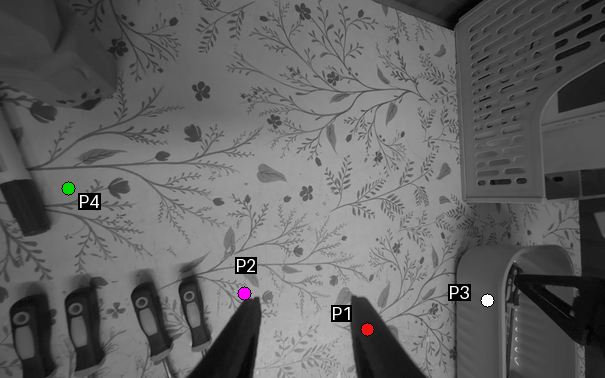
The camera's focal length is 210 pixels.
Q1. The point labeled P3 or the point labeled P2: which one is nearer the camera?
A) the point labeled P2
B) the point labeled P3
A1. A) the point labeled P2

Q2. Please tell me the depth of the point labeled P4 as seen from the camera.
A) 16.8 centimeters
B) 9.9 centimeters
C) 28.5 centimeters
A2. A) 16.8 centimeters

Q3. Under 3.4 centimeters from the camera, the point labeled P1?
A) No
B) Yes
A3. A) No

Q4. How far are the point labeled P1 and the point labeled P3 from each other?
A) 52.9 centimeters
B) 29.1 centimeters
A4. B) 29.1 centimeters

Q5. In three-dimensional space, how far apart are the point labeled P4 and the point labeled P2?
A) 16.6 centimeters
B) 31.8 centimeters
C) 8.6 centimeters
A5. A) 16.6 centimeters

